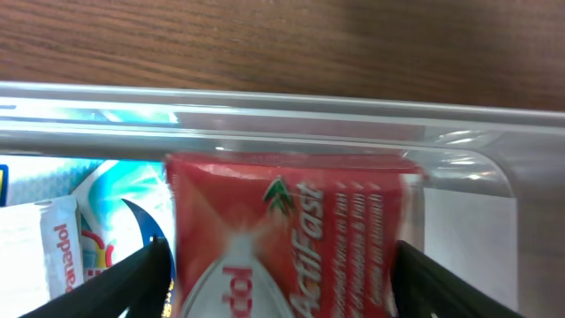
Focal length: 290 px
Prompt: Aligning with the container @ (487, 151). Lateral correction? Vertical correction in centimetres?
Response: Translate 12.2 centimetres to the right and 0.5 centimetres up.

Prompt: Aligning with the red pack @ (289, 217). Lateral correction? Vertical correction in centimetres?
Response: Translate 0.3 centimetres to the right and 2.2 centimetres up.

Prompt: gripper pushed 20 centimetres where it points... still short of the container @ (487, 151)?
Response: no

Prompt: What depth does the camera see the red pack @ (289, 217) at in centimetres?
Response: It's roughly 8.2 centimetres from the lens.

